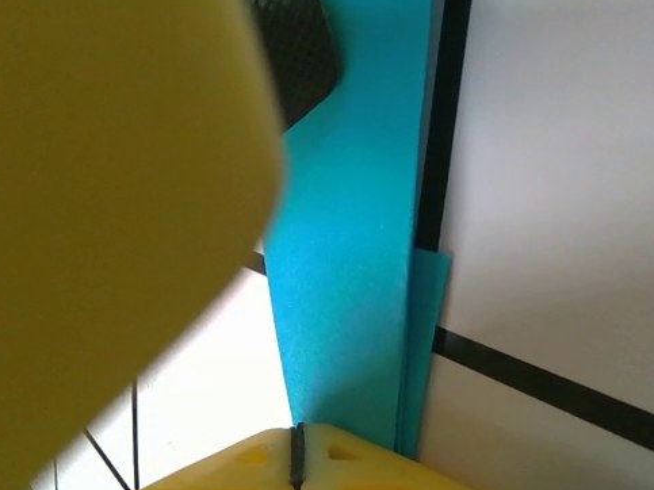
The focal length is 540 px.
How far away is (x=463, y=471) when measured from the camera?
74mm

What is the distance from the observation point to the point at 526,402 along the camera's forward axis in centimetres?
6.6

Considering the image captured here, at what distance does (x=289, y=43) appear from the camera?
2.79 inches

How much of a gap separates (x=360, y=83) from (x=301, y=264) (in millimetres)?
30

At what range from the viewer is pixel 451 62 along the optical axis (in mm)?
68

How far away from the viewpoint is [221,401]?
0.121m

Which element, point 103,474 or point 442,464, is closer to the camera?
point 442,464

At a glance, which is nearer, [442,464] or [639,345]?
[639,345]

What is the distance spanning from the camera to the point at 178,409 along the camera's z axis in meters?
0.138

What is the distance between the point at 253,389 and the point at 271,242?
0.037 metres

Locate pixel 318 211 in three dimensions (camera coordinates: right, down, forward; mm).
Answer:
(-1, -5, 82)

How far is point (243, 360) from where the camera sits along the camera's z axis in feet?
0.367

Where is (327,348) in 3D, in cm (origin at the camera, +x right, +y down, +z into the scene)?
(0.0, 1.7, 8.7)

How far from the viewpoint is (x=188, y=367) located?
131 mm

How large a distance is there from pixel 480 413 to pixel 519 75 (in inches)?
1.66

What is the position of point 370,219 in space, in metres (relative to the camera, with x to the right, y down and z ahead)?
(0.006, -0.003, 0.076)

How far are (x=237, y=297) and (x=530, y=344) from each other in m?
0.063

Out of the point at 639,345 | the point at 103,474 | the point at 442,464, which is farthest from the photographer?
the point at 103,474

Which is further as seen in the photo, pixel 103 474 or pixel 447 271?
pixel 103 474

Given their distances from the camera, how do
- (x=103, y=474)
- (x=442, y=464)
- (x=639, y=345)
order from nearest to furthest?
(x=639, y=345) → (x=442, y=464) → (x=103, y=474)

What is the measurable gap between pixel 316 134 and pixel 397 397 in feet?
0.132

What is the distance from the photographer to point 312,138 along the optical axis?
80 millimetres
